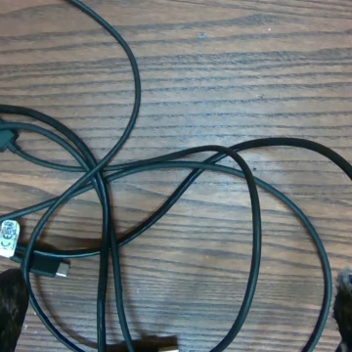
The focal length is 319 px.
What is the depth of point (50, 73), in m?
0.200
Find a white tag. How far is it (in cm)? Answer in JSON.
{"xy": [8, 238], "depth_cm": 18.4}
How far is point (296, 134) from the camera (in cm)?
21.1
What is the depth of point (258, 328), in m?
0.207
